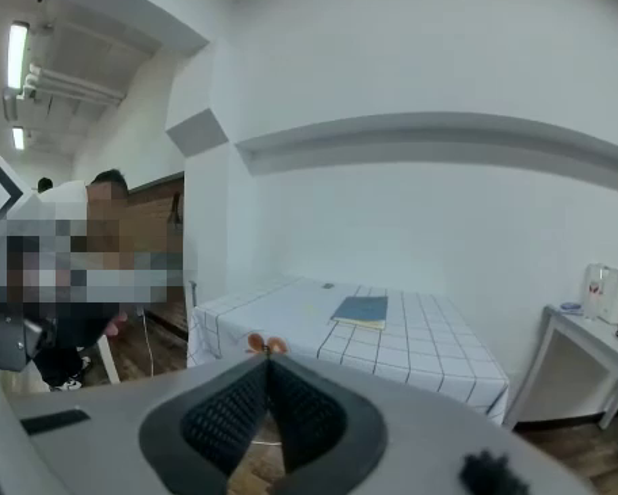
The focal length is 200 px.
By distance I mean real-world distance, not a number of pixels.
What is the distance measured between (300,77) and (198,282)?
1.246m

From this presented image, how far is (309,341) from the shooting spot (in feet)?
1.473

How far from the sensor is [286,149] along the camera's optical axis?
1.052m

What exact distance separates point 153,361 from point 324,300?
59.04 inches

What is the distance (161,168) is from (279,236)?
1155 mm

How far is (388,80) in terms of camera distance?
2.328 feet

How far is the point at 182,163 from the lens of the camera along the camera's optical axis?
120.7 centimetres

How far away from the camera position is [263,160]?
1.106 metres

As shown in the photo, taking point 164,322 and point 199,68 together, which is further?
point 164,322

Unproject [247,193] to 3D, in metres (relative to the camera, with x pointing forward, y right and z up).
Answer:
(1.102, -0.343, 0.311)

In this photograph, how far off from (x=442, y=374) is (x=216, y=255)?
3.465ft

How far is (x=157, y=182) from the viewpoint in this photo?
4.607 ft

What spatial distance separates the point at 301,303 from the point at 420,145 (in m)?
0.836

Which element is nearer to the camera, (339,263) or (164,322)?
(339,263)

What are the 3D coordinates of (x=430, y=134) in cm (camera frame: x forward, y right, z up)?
(80.7, 55.2, 49.0)

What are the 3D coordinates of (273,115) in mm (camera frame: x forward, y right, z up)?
(894, -156, 647)

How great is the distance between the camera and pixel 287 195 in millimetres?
1070

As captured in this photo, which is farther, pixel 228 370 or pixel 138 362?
pixel 138 362

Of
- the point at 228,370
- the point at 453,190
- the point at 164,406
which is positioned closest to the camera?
the point at 164,406

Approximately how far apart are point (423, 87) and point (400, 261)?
2.387ft

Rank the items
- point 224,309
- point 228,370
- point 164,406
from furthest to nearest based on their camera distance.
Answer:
point 224,309, point 228,370, point 164,406

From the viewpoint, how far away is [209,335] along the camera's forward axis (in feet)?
1.790

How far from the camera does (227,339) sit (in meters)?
0.516
